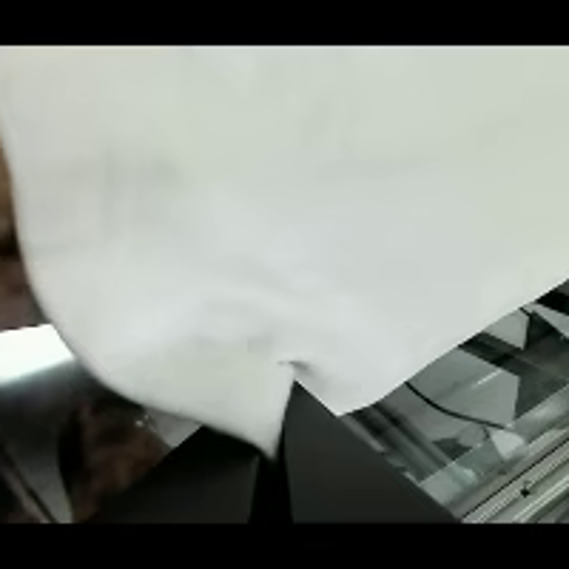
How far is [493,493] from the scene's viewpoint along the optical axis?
17.84 inches

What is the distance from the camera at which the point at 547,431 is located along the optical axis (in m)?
0.434

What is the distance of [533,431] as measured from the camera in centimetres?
41.6

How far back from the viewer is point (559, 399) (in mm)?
411

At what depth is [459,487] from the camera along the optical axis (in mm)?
396
